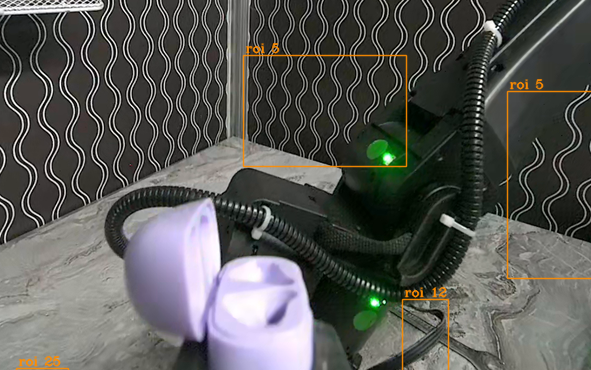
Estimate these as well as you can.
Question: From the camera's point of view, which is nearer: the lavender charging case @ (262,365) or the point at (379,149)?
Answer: The lavender charging case @ (262,365).

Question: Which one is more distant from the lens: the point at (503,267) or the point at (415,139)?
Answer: The point at (503,267).

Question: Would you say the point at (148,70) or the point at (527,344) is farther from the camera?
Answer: The point at (148,70).

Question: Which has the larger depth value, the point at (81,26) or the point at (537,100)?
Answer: The point at (81,26).

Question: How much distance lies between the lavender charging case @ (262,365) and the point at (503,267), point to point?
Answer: ~632 mm.

